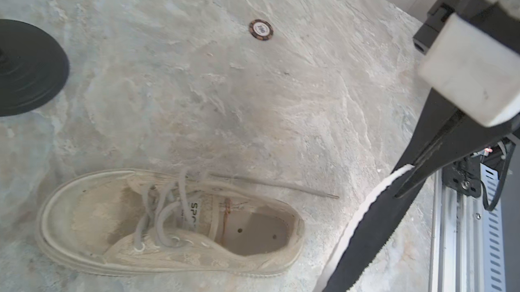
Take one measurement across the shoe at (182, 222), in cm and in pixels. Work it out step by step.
Actual size: about 22.1 cm
Edge pixels: (37, 222), (303, 222)
Size in pixels = 303 - 37 = 266 px
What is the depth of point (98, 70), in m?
0.337
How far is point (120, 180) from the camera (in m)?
0.256
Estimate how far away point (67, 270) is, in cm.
25.6
